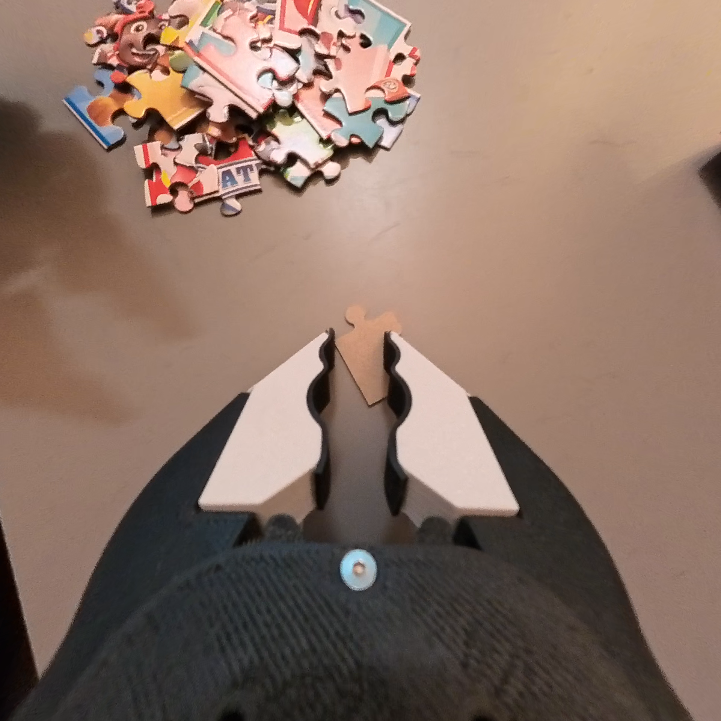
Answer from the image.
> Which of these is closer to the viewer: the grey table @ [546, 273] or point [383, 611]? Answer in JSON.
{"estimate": "point [383, 611]"}
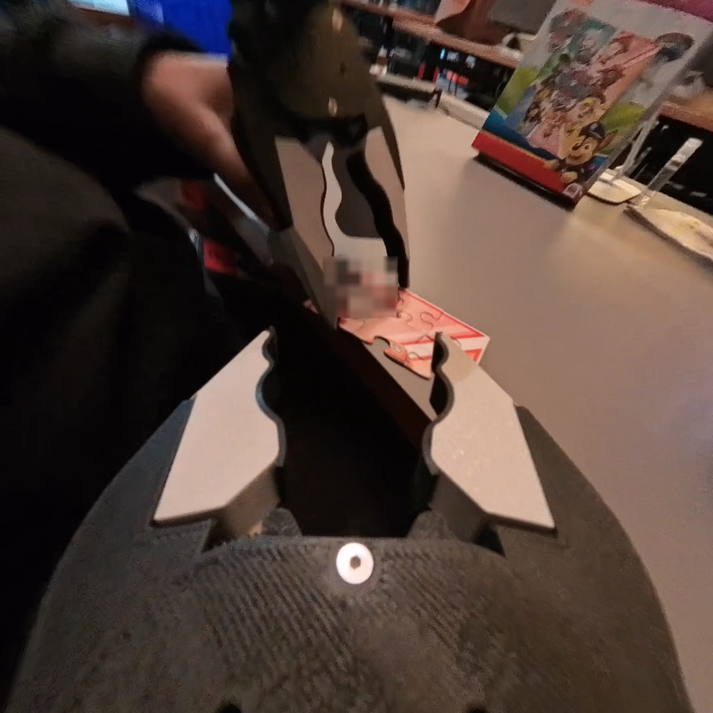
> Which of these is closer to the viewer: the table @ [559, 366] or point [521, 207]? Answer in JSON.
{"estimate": "table @ [559, 366]"}
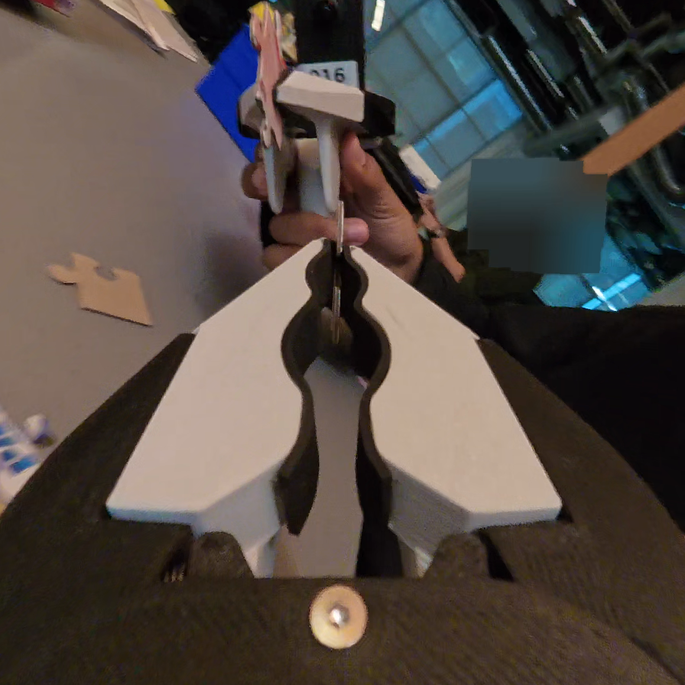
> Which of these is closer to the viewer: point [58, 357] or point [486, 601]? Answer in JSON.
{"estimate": "point [486, 601]"}
